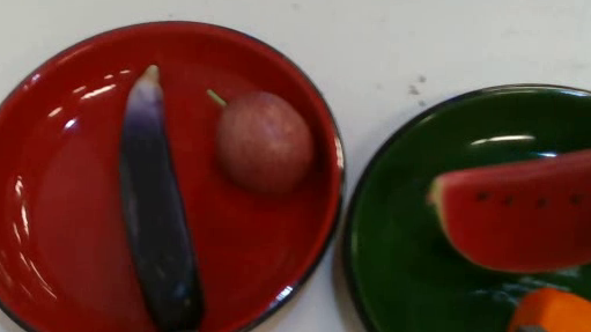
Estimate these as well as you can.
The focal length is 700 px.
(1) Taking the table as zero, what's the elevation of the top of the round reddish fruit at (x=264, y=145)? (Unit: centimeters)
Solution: 6.2
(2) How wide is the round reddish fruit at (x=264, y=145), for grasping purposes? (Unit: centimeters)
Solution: 6.4
